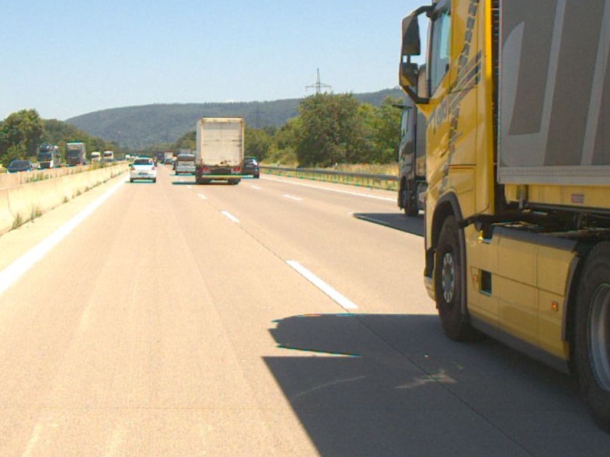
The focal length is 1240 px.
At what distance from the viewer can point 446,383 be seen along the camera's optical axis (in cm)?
871

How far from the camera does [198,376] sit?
28.7 feet

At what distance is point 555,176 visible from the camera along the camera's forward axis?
8.22m

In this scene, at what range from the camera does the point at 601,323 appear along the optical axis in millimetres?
7513

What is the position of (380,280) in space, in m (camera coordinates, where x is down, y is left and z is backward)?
(0.62, -0.94, -15.83)

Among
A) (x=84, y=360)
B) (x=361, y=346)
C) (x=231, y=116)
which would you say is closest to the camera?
(x=84, y=360)

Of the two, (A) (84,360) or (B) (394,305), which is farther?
(B) (394,305)

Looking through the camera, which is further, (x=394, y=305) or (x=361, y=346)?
(x=394, y=305)

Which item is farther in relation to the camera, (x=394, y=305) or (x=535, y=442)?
(x=394, y=305)

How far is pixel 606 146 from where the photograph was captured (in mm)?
7389

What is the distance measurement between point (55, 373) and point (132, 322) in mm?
2829

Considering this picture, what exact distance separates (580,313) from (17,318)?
582 centimetres

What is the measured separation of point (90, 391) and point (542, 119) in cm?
352

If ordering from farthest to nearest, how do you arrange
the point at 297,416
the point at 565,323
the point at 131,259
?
1. the point at 131,259
2. the point at 565,323
3. the point at 297,416

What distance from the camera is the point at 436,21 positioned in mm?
10551

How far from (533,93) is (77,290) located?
701 centimetres

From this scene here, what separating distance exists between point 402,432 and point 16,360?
3.45 meters

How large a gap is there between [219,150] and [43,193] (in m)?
37.3

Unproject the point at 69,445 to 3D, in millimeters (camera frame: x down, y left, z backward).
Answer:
(1091, 1244, -6520)

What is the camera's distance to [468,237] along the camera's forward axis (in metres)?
10.5

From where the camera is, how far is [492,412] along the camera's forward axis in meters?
7.67

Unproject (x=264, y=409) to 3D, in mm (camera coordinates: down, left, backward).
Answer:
(1063, 254, -7725)

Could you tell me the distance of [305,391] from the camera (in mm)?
8423
